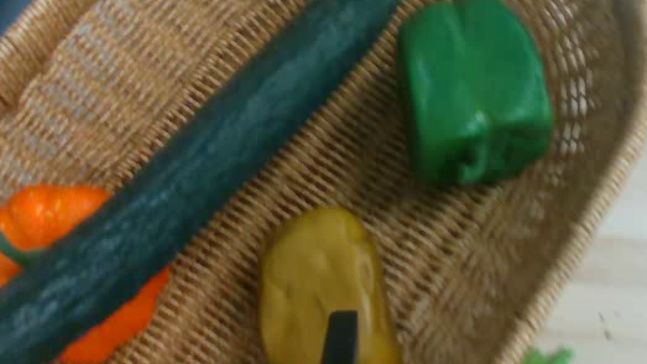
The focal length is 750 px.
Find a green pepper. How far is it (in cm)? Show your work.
Position in the image: (475, 88)
Edge pixels: (404, 99), (546, 78)
Span in pixels = sqrt((546 - 404)^2 + (99 - 78)^2) = 144 px
Real span ≈ 6.1 cm
Depth = focal length * real span / span in pixels = 750 * 6.1 / 144 = 31.8 cm
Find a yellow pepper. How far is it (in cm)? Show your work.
Position in the image: (328, 300)
Edge pixels: (259, 330), (385, 301)
Span in pixels = sqrt((385 - 259)^2 + (330 - 301)^2) = 129 px
Real span ≈ 5.2 cm
Depth = focal length * real span / span in pixels = 750 * 5.2 / 129 = 30.2 cm
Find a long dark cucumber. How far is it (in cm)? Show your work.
Position in the image: (212, 162)
Edge pixels: (170, 140), (227, 202)
Span in pixels = sqrt((227 - 170)^2 + (202 - 140)^2) = 84 px
Real span ≈ 3.5 cm
Depth = focal length * real span / span in pixels = 750 * 3.5 / 84 = 31.2 cm
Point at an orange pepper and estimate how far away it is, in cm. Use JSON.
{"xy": [51, 212], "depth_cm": 31.8}
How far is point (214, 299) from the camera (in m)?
0.359
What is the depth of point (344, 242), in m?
0.314
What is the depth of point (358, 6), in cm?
36.1
